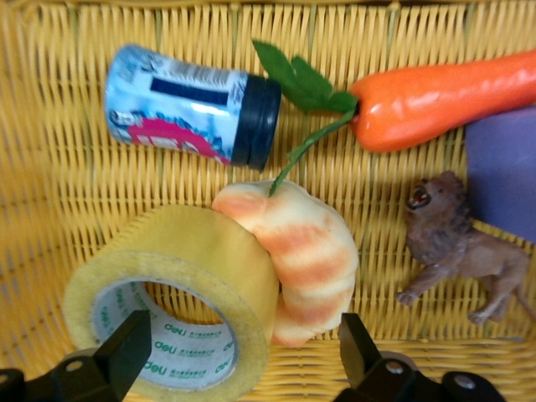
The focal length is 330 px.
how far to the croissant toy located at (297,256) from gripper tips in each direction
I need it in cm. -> right: 2.6, up: 2.8 and forward: 1.6
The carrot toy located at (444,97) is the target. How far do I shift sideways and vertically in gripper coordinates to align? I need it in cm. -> right: 9.9 and up: 11.2
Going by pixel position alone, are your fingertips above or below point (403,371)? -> Above.
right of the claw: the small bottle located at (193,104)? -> No.
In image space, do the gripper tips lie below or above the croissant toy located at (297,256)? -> Below.
